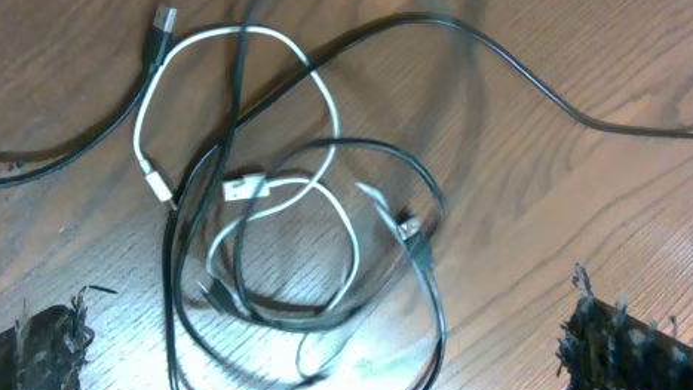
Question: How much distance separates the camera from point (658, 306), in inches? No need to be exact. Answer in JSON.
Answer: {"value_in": 18}

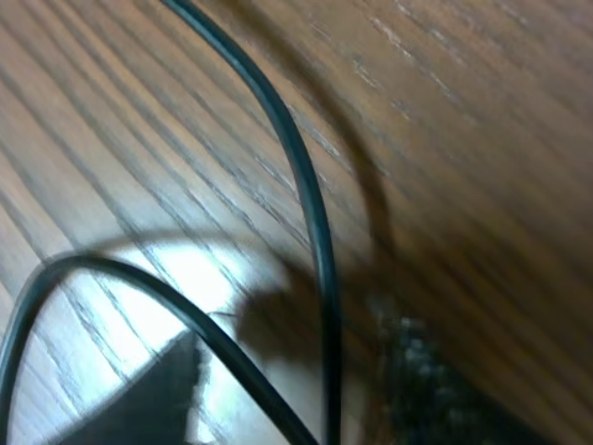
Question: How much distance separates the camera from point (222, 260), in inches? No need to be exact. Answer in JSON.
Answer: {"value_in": 4}

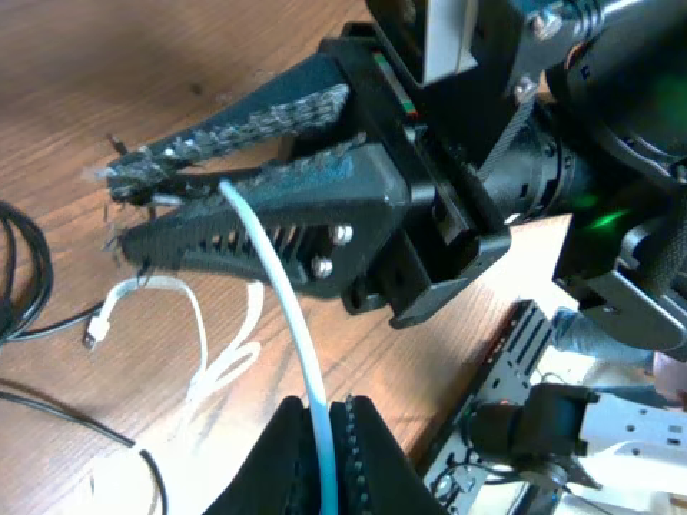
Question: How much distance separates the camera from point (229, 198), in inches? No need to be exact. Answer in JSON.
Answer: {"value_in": 5}

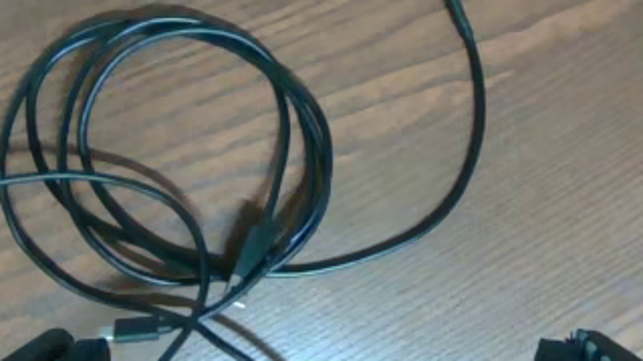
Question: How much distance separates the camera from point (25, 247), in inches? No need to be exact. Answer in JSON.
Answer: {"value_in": 13}

